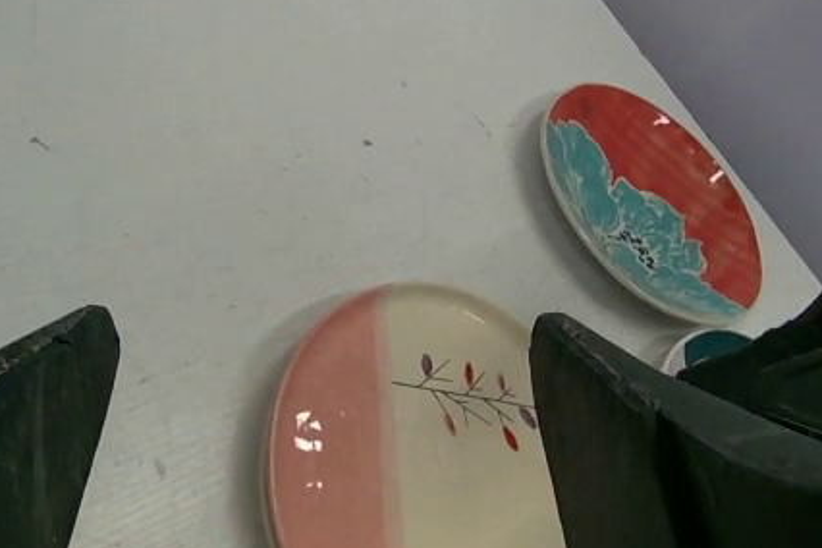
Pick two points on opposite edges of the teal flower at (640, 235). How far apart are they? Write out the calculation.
Real span ≈ 18.1 cm
Edge pixels: (548, 152), (732, 317)
Span in the image = √((732 − 548)² + (317 − 152)²) = 247 px
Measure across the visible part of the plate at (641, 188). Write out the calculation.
Real span ≈ 21.0 cm
Edge pixels: (565, 95), (740, 314)
Span in the image = √((740 − 565)² + (314 − 95)²) = 280 px
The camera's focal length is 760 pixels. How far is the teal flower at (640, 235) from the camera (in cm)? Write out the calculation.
Depth = focal length × real span / span in the image = 760 × 18.1 / 247 = 55.7 cm
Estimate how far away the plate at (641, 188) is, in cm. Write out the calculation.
Depth = focal length × real span / span in the image = 760 × 21.0 / 280 = 57.0 cm
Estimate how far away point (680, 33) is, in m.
0.772
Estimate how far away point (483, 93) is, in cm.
59.0
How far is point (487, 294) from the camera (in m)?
0.484
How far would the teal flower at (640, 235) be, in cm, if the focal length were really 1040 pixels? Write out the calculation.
Depth = focal length × real span / span in the image = 1040 × 18.1 / 247 = 76.2 cm
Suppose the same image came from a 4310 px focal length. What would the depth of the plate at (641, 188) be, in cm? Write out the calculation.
Depth = focal length × real span / span in the image = 4310 × 21.0 / 280 = 323.2 cm
